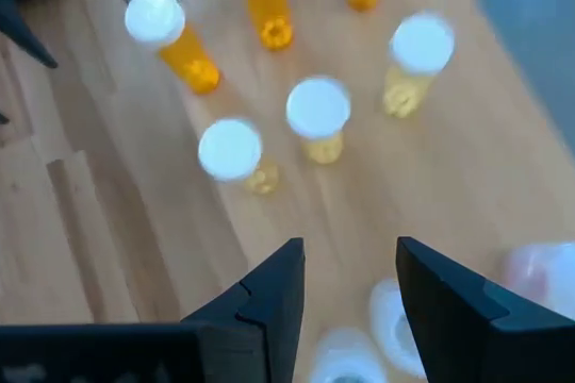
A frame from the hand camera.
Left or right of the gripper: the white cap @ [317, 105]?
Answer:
Left.
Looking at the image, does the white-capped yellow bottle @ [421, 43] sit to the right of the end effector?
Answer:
Yes
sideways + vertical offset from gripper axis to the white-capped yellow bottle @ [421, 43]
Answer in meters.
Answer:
Move the gripper 0.031 m to the right and 0.064 m up.
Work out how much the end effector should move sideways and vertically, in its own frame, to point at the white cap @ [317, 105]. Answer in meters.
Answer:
The in-plane displacement from the gripper axis to the white cap @ [317, 105] amounts to 0.013 m to the left and 0.039 m up.
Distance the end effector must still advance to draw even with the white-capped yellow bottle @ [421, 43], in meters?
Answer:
Close to 0.065 m.
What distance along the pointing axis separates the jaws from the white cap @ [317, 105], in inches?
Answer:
Approximately 2.1 in.
